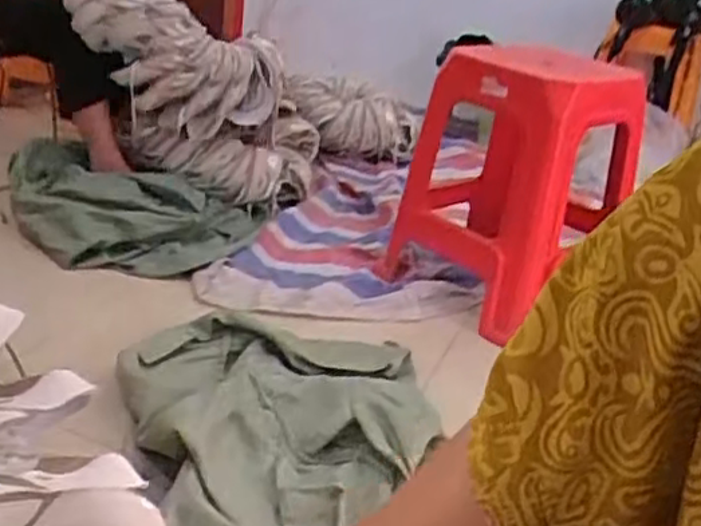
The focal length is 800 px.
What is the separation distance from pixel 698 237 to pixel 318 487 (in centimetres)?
83.2

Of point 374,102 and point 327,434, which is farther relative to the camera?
point 374,102

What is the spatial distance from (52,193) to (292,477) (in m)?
0.953

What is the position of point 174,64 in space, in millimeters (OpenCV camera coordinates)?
(-362, -409, 1648)

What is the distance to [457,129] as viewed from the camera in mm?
2415

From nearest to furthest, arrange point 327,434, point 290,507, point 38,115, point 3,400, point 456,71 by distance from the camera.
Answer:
1. point 3,400
2. point 290,507
3. point 327,434
4. point 456,71
5. point 38,115

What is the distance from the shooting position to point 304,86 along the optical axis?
80.21 inches

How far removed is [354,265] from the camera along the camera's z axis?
1674mm

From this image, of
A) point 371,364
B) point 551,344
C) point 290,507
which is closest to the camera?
point 551,344

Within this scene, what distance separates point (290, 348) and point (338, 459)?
29.0 centimetres

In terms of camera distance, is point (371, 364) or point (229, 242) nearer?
point (371, 364)

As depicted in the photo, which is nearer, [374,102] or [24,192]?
[24,192]

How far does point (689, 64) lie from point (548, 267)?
112.7 centimetres

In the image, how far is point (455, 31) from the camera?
2.490 meters

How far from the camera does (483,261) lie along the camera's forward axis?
1.679m

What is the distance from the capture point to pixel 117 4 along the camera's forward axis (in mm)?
1451

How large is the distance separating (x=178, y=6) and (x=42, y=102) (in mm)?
1104

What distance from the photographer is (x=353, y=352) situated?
1354 mm

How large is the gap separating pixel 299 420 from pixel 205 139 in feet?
2.826

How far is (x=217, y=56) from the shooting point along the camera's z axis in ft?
5.486

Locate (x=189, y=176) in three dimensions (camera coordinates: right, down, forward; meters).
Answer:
(-0.359, -0.194, 1.782)

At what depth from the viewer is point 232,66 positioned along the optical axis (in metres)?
1.701

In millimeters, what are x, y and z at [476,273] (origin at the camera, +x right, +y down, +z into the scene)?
(262, 22, 1658)
